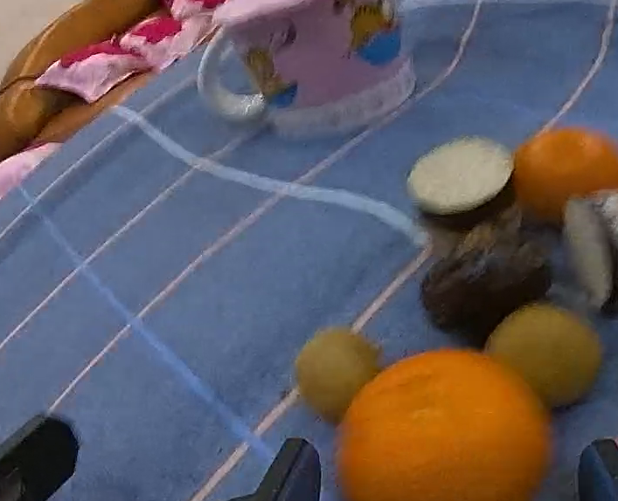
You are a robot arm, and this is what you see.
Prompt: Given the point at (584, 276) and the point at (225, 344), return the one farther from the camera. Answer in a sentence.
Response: My answer is the point at (225, 344).

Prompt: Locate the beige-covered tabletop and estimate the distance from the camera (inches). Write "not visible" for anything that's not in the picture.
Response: not visible

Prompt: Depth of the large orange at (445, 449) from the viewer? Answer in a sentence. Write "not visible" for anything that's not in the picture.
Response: Its depth is about 3.7 inches.

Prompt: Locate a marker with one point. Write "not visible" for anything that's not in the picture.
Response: not visible

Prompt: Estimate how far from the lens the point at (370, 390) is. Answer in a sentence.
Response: It's 4.5 inches away.

